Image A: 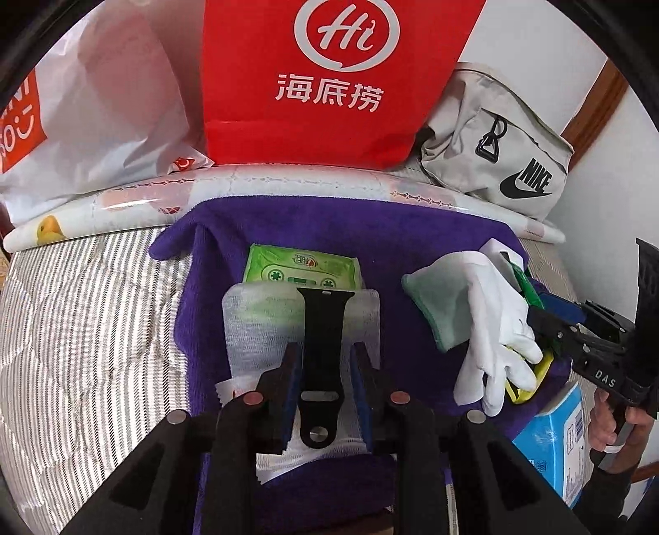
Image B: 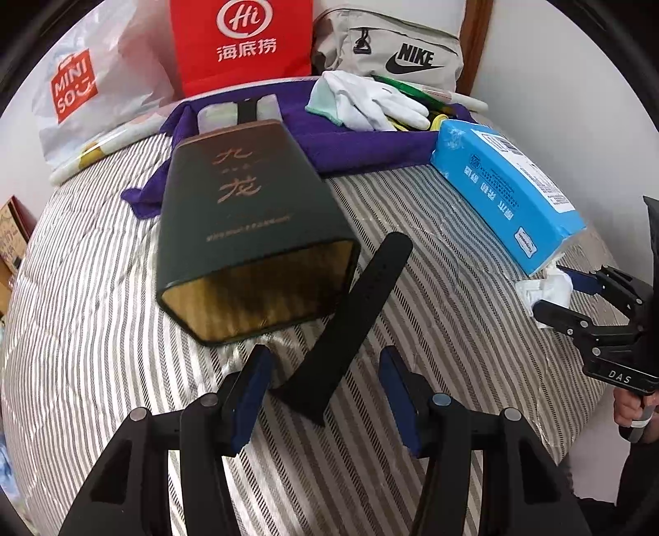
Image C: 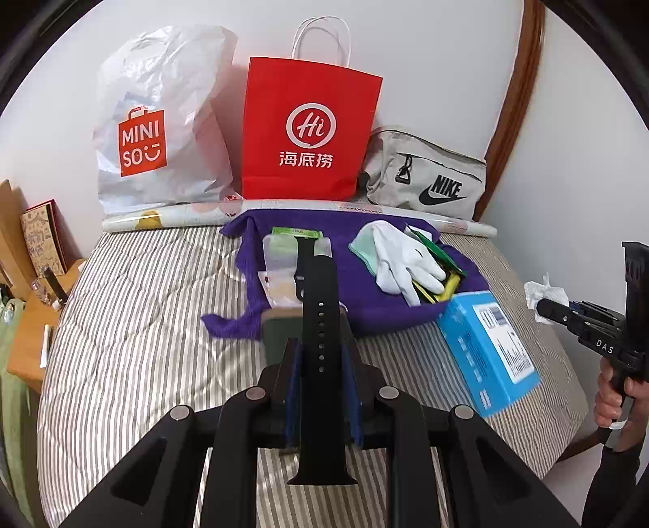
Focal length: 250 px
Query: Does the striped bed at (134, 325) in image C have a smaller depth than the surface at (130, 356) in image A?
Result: Nope
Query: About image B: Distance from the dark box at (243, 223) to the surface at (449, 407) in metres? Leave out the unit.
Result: 0.096
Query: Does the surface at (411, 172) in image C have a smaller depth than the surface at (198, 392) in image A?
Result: Nope
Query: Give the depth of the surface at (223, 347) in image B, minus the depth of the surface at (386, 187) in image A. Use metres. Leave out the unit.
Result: -0.082
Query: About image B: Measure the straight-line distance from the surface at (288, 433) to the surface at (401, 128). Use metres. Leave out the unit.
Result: 0.279
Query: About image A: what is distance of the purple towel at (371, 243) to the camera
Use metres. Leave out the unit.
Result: 0.204
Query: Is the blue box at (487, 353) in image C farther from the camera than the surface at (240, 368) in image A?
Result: Yep
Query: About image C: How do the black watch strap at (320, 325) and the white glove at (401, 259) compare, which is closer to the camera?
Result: black watch strap
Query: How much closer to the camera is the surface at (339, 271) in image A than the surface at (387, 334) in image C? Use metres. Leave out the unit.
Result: 0.134
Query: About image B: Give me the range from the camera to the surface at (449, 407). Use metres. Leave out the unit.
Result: 0.070
